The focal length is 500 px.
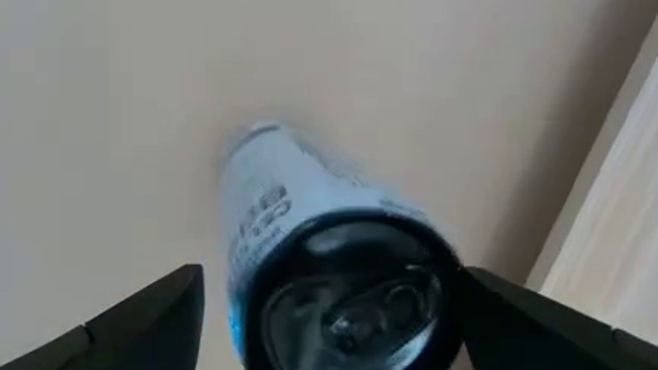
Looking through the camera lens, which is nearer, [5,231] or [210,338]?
[5,231]

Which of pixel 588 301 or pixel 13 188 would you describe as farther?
pixel 588 301

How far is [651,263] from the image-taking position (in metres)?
0.263

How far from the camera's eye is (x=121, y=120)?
22.9cm

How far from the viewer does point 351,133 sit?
0.258 metres

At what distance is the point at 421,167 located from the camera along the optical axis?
272 mm

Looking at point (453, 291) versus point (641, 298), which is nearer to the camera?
point (453, 291)

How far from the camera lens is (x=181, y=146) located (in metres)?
0.238

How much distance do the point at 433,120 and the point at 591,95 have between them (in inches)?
3.61

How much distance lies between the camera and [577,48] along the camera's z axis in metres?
0.277

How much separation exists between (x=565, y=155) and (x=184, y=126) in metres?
0.210

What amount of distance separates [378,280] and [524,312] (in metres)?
0.028

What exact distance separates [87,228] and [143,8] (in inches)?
4.28

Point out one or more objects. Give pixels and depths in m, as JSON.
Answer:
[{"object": "slim white-and-blue can", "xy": [325, 292], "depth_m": 0.098}]

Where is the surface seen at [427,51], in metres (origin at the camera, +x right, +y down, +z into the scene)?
(0.049, -0.067, 0.258)

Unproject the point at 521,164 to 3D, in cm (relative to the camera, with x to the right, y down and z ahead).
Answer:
(10.6, -1.1, 28.6)

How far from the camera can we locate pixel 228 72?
23.6 cm

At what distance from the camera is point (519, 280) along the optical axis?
0.303 meters
